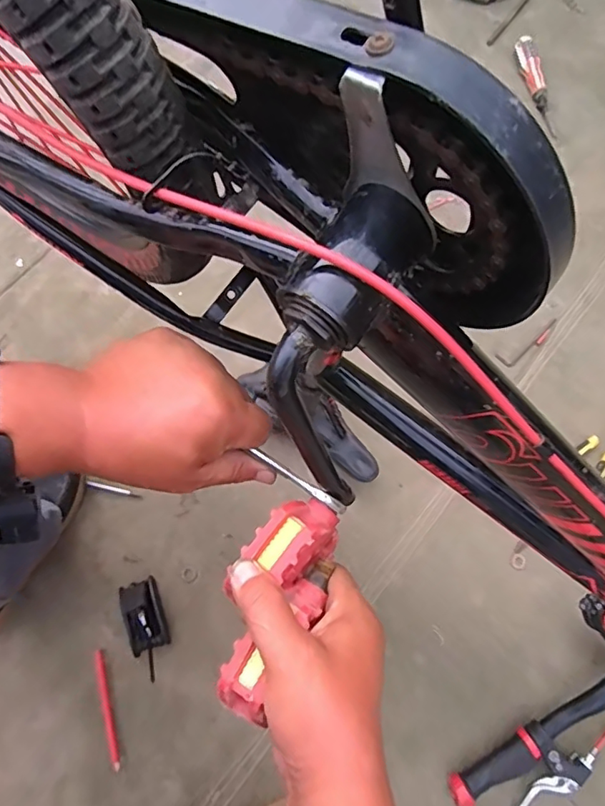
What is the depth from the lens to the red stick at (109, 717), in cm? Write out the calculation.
Edge pixels: (97, 649), (117, 771)
Physical size parallel to the image plane ~ 15.2 cm
Apparent size = sqrt((117 - 97)**2 + (771 - 649)**2) = 124 px
Focal length ~ 540 px
Distance from the camera = focal length * physical size / apparent size = 540 * 15.2 / 124 = 66.2 cm
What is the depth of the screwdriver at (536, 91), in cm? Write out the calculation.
Edge pixels: (522, 36), (553, 138)
Physical size parallel to the image plane ~ 18.1 cm
Apparent size = sqrt((553 - 522)**2 + (138 - 36)**2) = 107 px
Distance from the camera = focal length * physical size / apparent size = 540 * 18.1 / 107 = 91.3 cm
